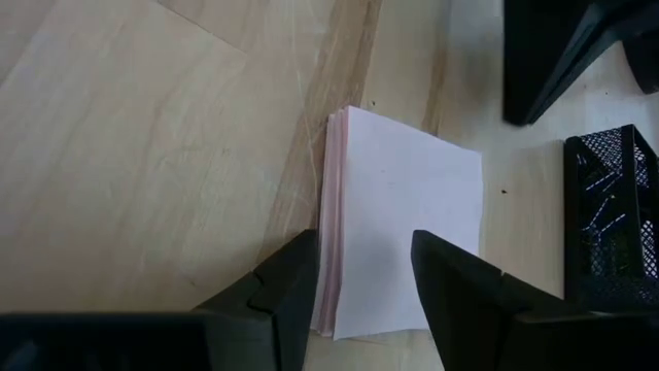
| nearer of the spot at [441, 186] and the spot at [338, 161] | spot at [338, 161] |
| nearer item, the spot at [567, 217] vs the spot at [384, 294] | spot at [384, 294] |
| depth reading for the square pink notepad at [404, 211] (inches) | 5.0 |
